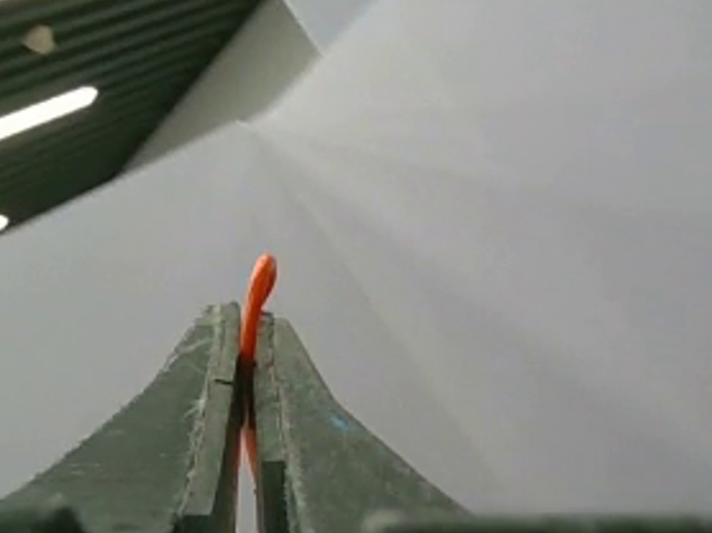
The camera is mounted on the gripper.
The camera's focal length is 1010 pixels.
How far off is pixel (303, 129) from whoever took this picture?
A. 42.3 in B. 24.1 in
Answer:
A. 42.3 in
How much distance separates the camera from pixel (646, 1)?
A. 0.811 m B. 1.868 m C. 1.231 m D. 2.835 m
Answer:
A. 0.811 m
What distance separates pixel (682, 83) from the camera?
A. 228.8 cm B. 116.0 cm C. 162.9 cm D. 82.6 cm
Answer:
D. 82.6 cm
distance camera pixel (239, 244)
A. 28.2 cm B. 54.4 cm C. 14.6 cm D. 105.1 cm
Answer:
D. 105.1 cm
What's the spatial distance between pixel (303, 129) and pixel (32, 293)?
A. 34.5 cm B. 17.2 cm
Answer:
A. 34.5 cm
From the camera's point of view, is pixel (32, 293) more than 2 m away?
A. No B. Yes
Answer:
A. No
